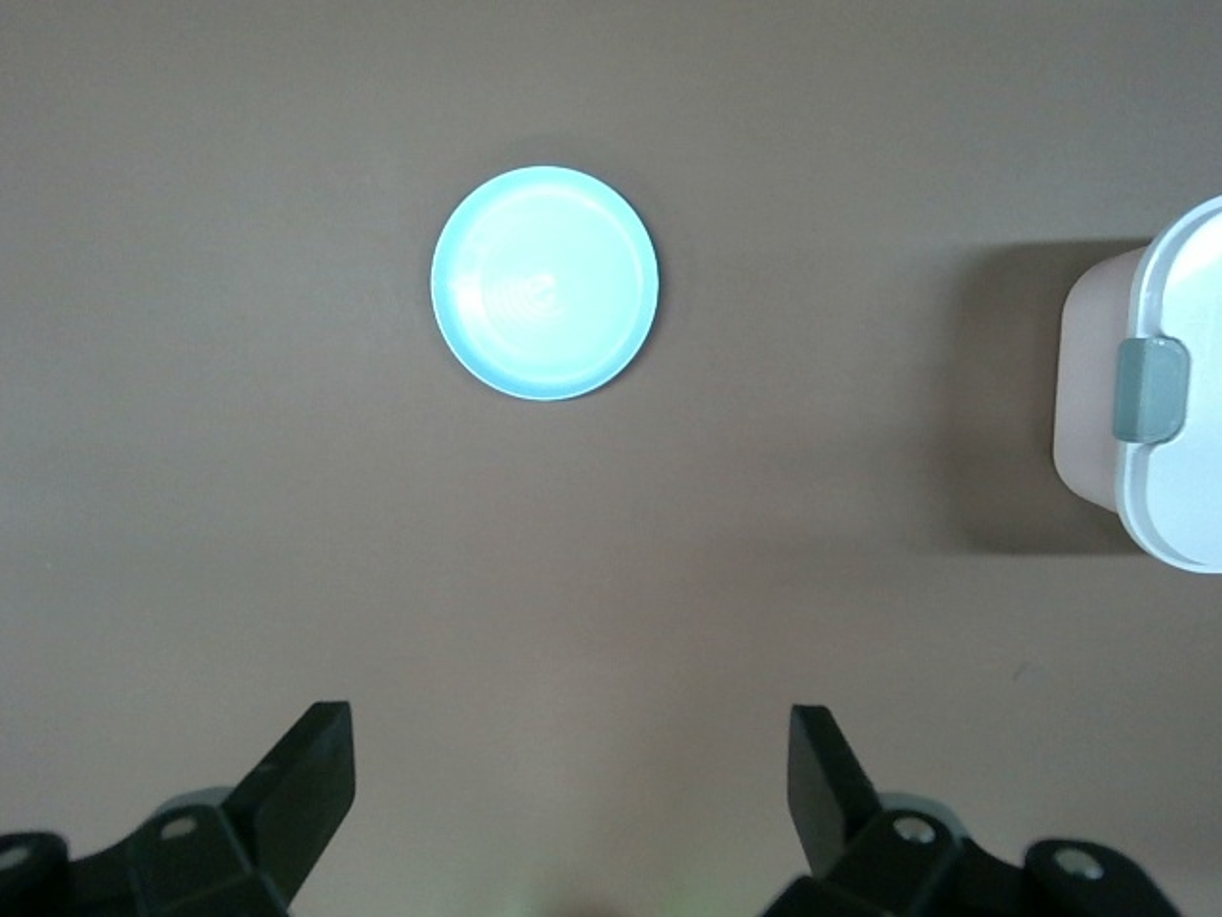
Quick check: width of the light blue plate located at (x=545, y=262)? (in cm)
That'd be about 18.3 cm.
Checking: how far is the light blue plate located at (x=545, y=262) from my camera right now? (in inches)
Roughly 23.8 in.
